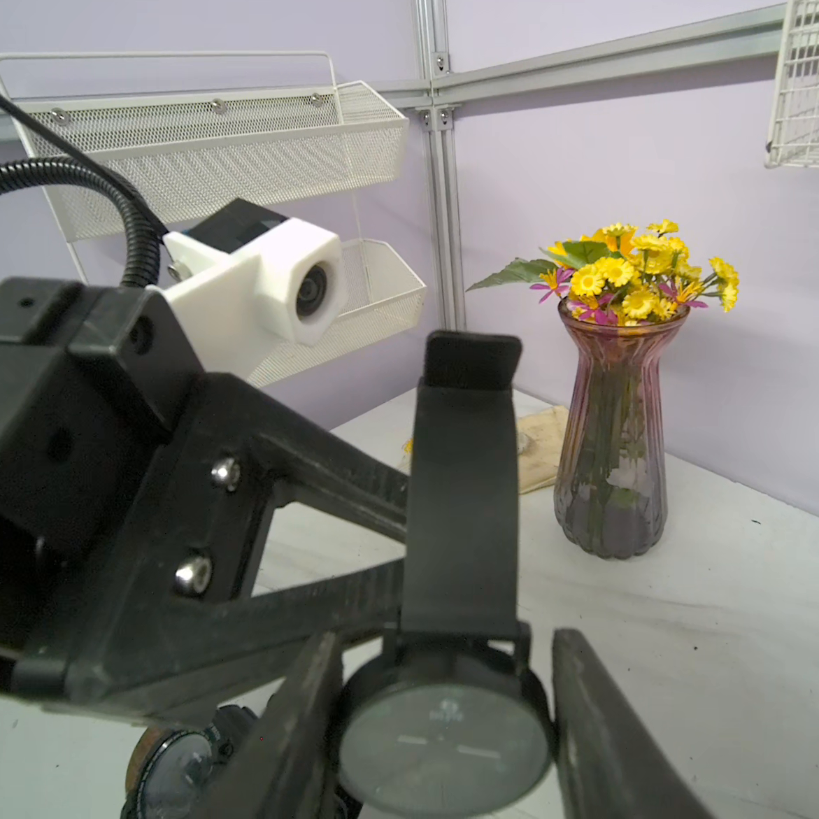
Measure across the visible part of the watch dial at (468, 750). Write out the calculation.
Physical size ≈ 3.6 cm
Endpoints: (339, 750), (548, 750)
Size in the image = 548 − 339 = 209 px
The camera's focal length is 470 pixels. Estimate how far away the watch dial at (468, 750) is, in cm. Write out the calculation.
Depth = focal length × physical size ÷ size in the image = 470 × 3.6 ÷ 209 = 8.1 cm
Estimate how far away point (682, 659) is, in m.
0.349
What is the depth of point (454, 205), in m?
0.738
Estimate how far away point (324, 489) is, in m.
0.120
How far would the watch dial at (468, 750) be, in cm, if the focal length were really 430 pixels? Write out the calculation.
Depth = focal length × physical size ÷ size in the image = 430 × 3.6 ÷ 209 = 7.4 cm
